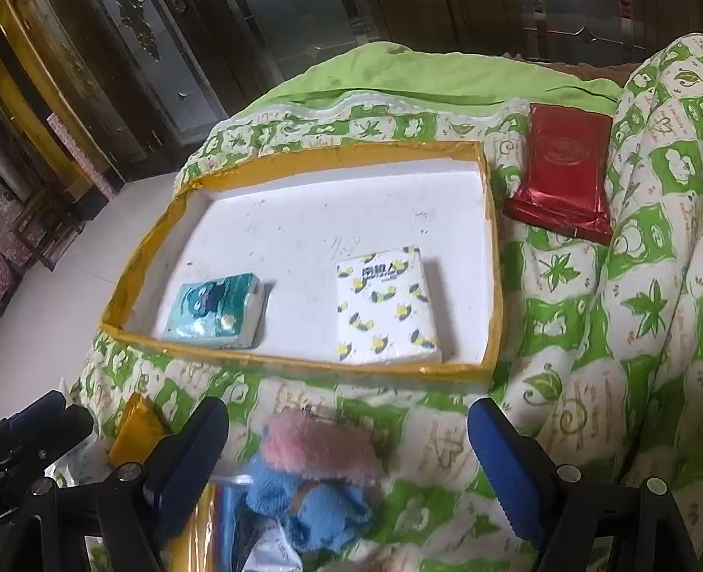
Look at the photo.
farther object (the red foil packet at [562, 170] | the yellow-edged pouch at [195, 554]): the red foil packet
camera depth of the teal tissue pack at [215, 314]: 0.226 m
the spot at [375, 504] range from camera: 0.148 m
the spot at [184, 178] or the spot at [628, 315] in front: the spot at [628, 315]
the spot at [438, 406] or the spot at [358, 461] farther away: the spot at [438, 406]
